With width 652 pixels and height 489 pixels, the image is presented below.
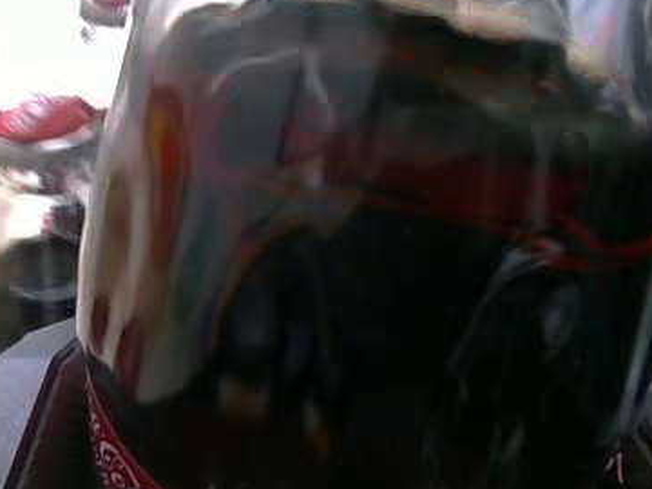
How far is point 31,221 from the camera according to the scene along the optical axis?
15.9cm

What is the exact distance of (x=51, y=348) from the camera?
0.250ft

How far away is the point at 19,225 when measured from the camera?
15.8 cm

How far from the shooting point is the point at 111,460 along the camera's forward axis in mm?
64

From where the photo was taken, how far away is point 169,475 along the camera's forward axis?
0.193 ft

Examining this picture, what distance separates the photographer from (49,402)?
6.8 cm

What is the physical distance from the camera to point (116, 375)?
6.1 cm

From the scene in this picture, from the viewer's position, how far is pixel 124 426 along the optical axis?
0.061 metres

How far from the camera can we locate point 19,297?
16.7cm
